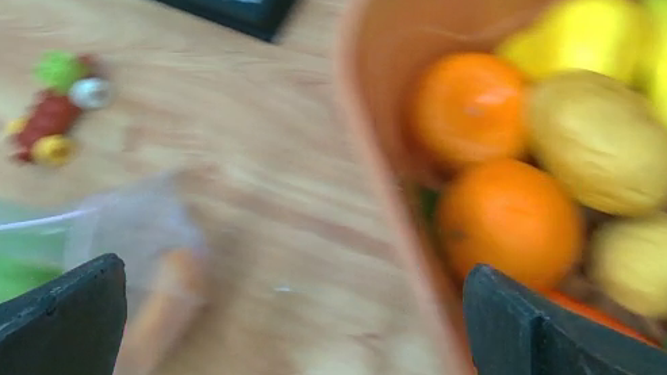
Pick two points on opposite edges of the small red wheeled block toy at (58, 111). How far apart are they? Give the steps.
Actual span ≈ 11.1 cm
Edges: (33, 162), (87, 56)
Span in the image = √((87 - 33)² + (162 - 56)²) = 119 px
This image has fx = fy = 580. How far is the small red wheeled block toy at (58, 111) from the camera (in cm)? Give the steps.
Depth = focal length × actual span / span in the image = 580 × 11.1 / 119 = 54.1 cm
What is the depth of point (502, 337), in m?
0.11
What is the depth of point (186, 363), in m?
0.45
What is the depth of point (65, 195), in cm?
53.6
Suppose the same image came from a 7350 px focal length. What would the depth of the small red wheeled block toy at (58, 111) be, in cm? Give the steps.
Depth = focal length × actual span / span in the image = 7350 × 11.1 / 119 = 685.6 cm
